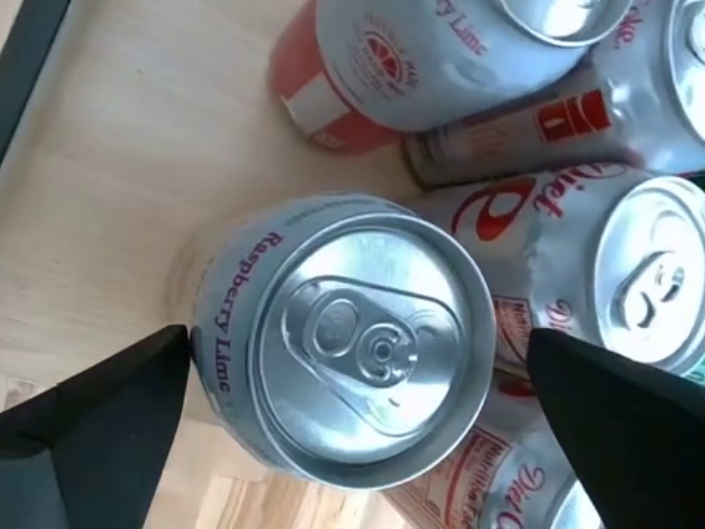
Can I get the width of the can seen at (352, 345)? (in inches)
Somewhere near 2.6 in.
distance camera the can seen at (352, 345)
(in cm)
I'd say 9.5 cm.
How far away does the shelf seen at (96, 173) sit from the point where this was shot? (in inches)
7.2 in from the camera.
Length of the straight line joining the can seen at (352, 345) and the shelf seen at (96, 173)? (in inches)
Close to 5.4 in.
